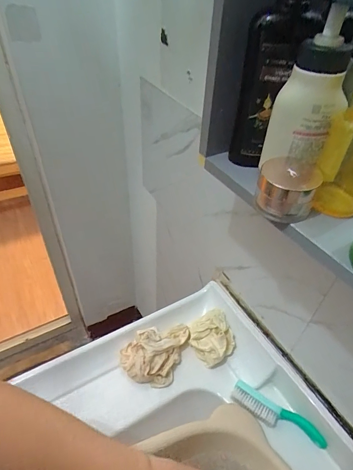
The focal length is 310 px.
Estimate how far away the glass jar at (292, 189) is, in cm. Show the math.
Edges: (257, 182), (322, 182)
True size across the line of sight: about 6.9 cm
Size in the image = 322 - 257 = 65 px
Depth = focal length * true size / size in the image = 310 * 6.9 / 65 = 32.9 cm
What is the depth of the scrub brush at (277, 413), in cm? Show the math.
Edges: (233, 390), (327, 446)
True size across the line of sight: about 18.6 cm
Size in the image = sqrt((327 - 233)^2 + (446 - 390)^2) = 109 px
Depth = focal length * true size / size in the image = 310 * 18.6 / 109 = 52.9 cm
